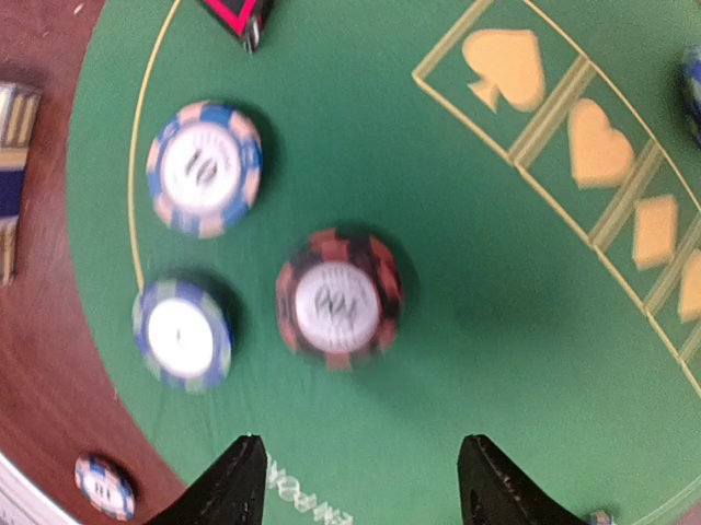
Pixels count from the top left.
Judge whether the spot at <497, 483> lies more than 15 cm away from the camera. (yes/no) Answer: No.
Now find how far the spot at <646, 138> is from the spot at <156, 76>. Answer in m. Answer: 0.19 m.
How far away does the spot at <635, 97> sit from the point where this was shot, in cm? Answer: 11 cm.
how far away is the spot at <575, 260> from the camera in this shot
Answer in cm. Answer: 12 cm.
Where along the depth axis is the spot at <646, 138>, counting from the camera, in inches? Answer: 4 in.
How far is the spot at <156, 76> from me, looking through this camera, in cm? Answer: 11 cm.
